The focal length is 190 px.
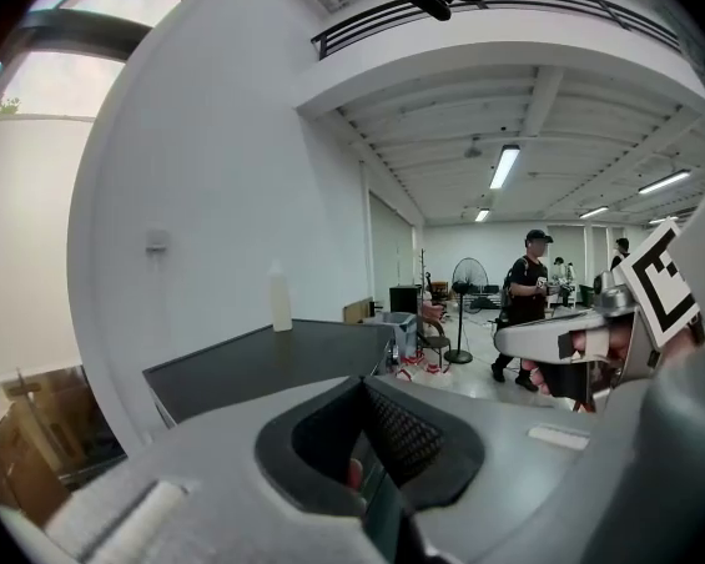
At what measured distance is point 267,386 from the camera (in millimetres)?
317

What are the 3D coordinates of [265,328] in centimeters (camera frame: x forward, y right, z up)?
(69.5, -34.5, -18.3)

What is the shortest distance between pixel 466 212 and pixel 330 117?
4.429 m

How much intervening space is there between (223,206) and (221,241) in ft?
0.597

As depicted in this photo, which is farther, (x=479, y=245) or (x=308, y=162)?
(x=479, y=245)

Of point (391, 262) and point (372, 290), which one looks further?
point (391, 262)

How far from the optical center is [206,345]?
74.5 centimetres

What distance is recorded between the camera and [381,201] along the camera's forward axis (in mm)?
3235

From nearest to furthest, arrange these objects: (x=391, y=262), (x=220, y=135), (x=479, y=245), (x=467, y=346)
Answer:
(x=220, y=135) → (x=467, y=346) → (x=391, y=262) → (x=479, y=245)

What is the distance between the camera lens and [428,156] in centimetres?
232.3

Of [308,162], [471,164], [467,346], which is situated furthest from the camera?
[467,346]

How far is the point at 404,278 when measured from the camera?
4.519 meters

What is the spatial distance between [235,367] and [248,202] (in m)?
0.912

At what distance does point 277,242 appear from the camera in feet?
3.739

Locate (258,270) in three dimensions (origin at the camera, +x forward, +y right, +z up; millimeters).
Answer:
(1021, -536, 69)

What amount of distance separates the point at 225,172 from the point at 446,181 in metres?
3.609

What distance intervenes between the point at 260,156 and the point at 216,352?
3.670 ft

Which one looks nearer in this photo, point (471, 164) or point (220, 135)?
point (220, 135)

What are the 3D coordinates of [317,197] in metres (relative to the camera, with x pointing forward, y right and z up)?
(1.473, -0.289, 0.695)

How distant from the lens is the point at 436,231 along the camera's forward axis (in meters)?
5.170

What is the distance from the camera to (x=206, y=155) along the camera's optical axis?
70.2 centimetres

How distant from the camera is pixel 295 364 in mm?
401

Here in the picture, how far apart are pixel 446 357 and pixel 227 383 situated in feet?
9.176
